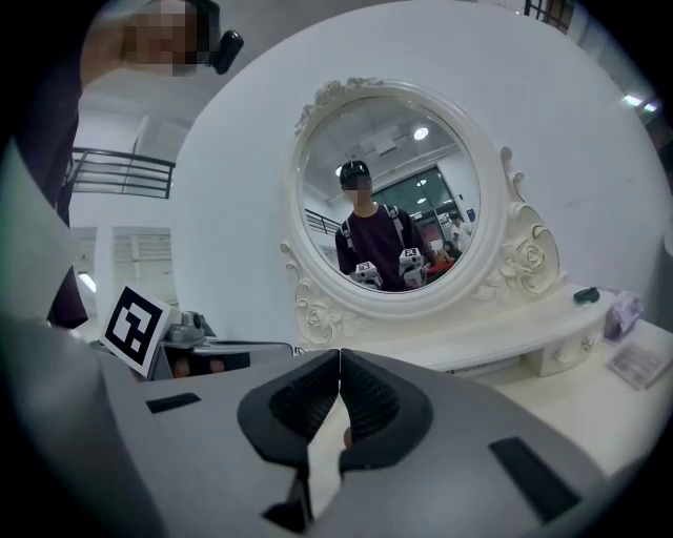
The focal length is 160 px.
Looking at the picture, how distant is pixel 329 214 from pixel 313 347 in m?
0.38

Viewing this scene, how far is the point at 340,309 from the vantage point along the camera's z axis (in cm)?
39.7

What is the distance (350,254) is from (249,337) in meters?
0.62

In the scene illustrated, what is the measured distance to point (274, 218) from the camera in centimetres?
50.7

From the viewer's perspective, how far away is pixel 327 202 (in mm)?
427

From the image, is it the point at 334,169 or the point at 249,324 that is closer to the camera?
the point at 334,169

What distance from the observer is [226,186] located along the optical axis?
64.2cm

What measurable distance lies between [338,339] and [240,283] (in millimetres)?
509

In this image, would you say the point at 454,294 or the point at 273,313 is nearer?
the point at 454,294

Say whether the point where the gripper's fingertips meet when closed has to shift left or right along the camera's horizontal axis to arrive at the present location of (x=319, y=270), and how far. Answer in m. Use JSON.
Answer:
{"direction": "left", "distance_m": 0.047}

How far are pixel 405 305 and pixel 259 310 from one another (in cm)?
54.8

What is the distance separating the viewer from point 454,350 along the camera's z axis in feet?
0.72

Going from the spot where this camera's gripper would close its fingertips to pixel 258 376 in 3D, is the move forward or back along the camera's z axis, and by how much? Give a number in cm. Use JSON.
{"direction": "back", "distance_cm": 4.4}

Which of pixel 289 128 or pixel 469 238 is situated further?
pixel 289 128

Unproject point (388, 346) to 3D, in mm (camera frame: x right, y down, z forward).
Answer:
(108, 168, 333)

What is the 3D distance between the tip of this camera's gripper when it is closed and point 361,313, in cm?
27.6

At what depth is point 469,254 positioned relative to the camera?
10.62 inches

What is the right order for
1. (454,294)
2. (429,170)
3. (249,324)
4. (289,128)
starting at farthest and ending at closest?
(249,324), (289,128), (429,170), (454,294)

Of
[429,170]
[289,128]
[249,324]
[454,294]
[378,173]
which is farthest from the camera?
[249,324]

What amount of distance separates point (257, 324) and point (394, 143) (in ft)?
2.60

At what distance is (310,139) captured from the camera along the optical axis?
0.41 metres

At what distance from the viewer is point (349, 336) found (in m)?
0.39

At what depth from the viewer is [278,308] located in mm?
541

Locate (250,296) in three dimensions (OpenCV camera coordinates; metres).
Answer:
(-0.376, 0.104, 0.609)

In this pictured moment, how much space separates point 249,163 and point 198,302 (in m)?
1.00

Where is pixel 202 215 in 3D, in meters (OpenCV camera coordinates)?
(-0.868, -0.352, 0.781)

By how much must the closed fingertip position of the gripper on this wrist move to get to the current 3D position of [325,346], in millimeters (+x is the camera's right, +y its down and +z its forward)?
(-36, 154, 311)
